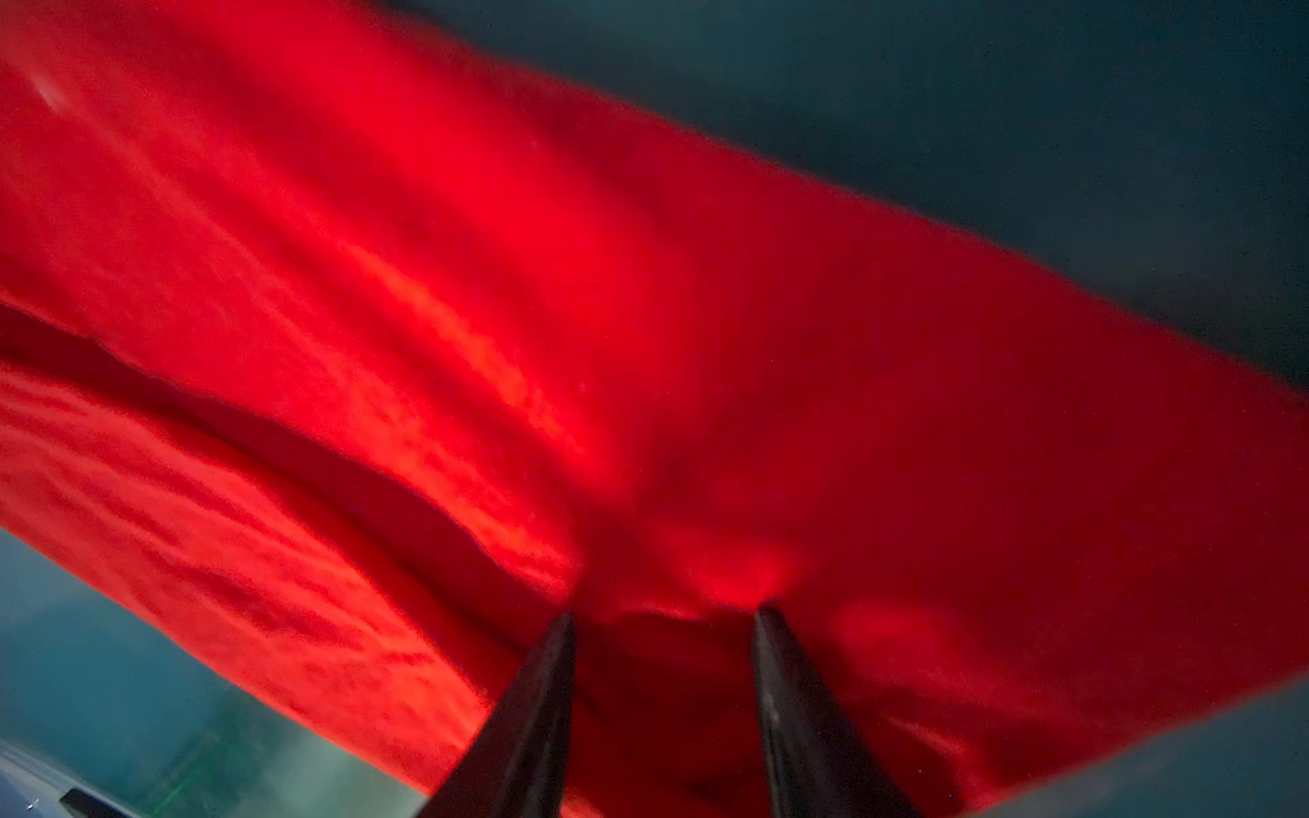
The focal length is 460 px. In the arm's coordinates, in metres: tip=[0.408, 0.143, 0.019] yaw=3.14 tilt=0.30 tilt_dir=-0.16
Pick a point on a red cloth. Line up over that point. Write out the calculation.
Red cloth: at (452, 356)
Spot straight below the gripper: (658, 632)
Error right in the picture ≈ -0.037 m
Error up in the picture ≈ 0.057 m
Picture right, in the arm's axes = (cos(yaw), sin(yaw)) = (cos(3.14), sin(3.14)) = (-1.000, 0.002)
Picture up, in the arm's axes = (-sin(yaw), cos(yaw)) = (-0.002, -1.000)
Move = error right × picture right + error up × picture up = -0.037 × (-1.000, 0.002) + 0.057 × (-0.002, -1.000) = (0.037, -0.057) m
New position = tip + move = (0.408, 0.143) + (0.037, -0.057) = (0.445, 0.086) m
Length of the move = √(0.037² + (-0.057)²) = 0.068 m
Already lined up (within 0.02 m)? 0.068 ≥ 0.02, so no
